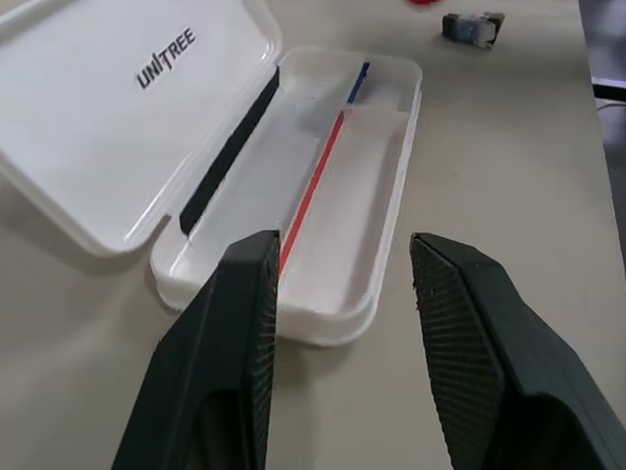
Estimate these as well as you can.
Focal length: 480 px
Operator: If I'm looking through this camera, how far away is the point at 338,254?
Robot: 19.9 cm, roughly.
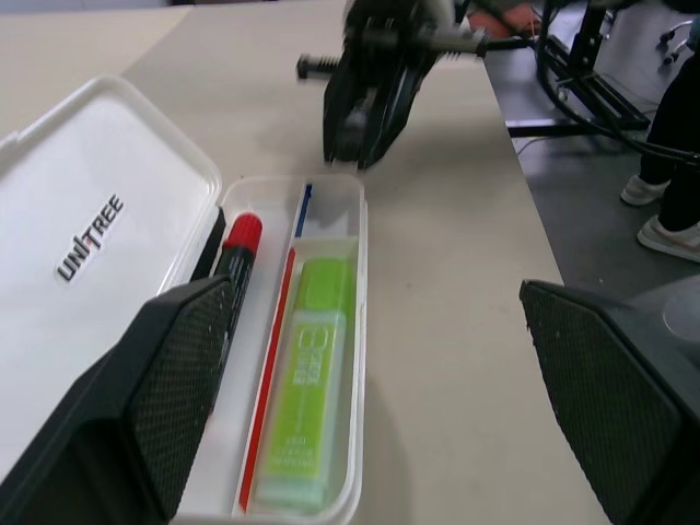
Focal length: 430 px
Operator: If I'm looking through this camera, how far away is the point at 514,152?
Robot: 30.9 cm, roughly.
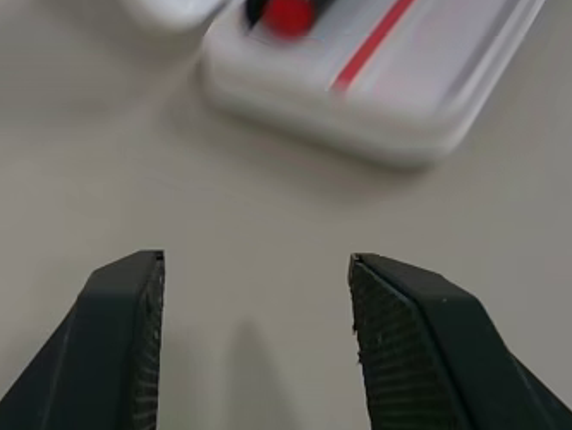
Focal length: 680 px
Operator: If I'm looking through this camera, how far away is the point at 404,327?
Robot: 7.9 cm, roughly.
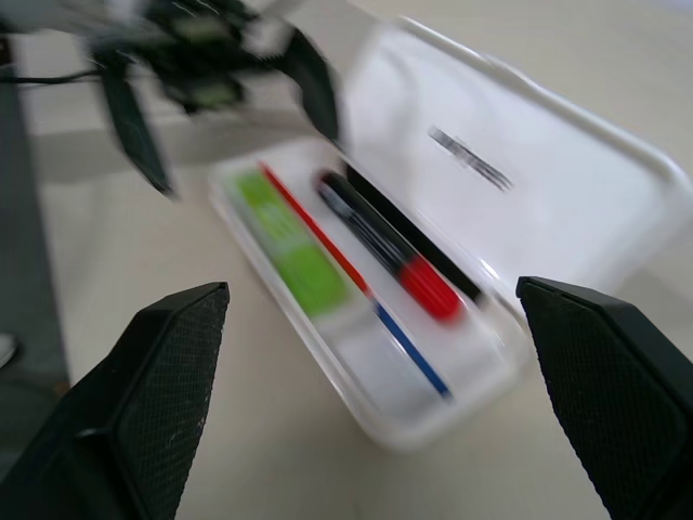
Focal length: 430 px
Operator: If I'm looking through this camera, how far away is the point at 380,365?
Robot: 21.3 cm, roughly.
